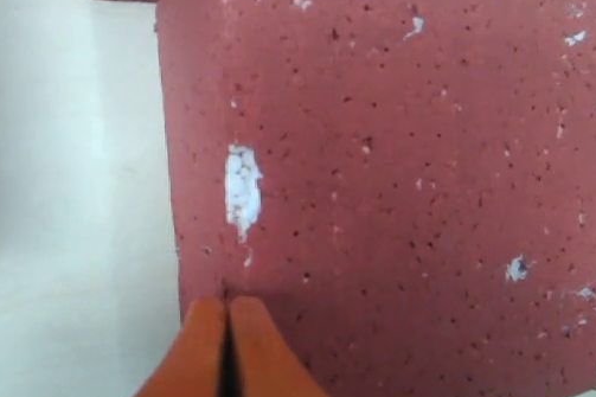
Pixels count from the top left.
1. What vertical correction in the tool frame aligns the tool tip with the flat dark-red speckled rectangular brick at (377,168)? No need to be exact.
I'd say 3 centimeters up.
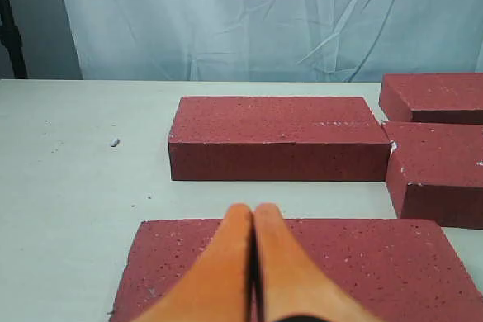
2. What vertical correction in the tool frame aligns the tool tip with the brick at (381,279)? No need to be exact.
I'd say 12 centimeters down.
